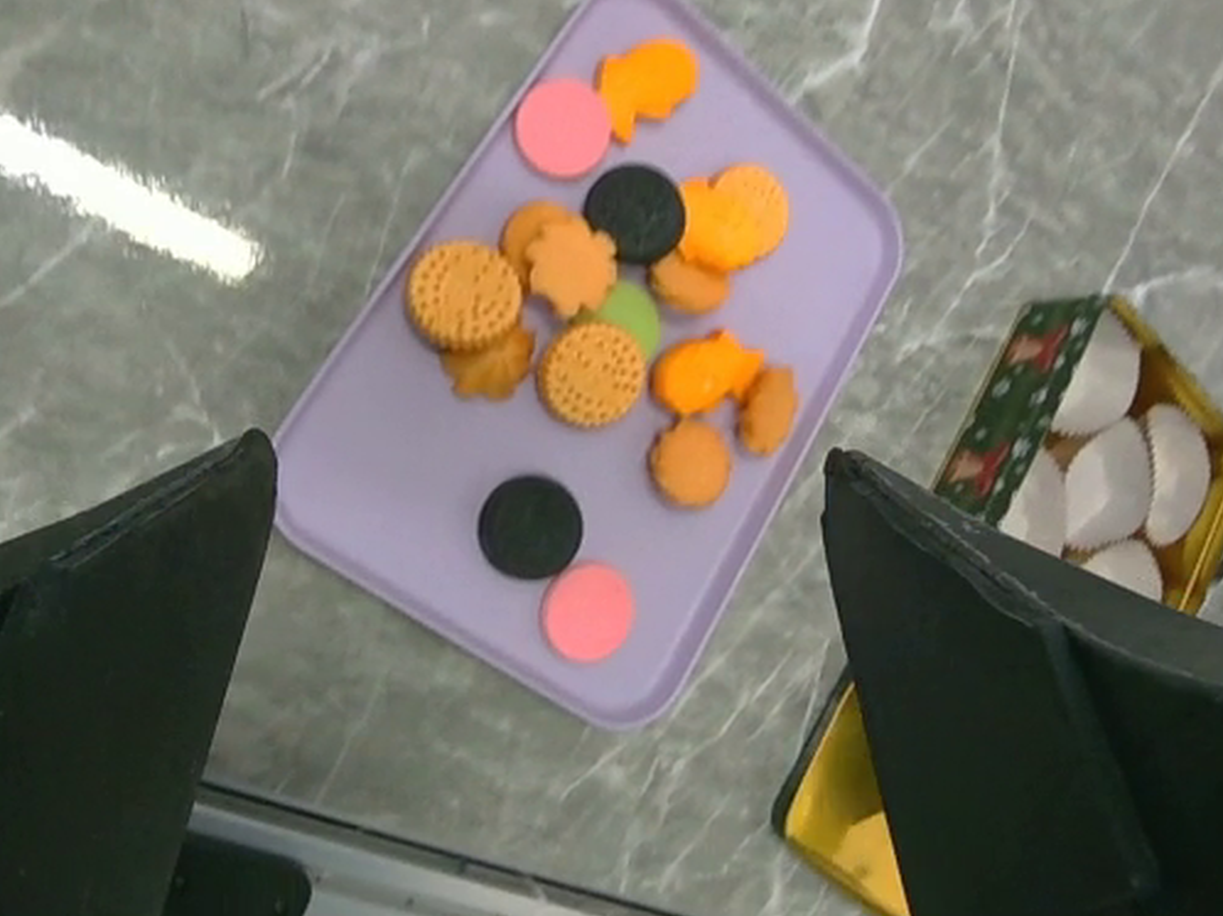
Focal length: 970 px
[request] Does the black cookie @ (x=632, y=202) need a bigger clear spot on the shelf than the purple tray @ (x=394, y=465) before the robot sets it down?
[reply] no
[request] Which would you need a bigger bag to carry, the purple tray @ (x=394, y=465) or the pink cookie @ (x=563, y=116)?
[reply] the purple tray
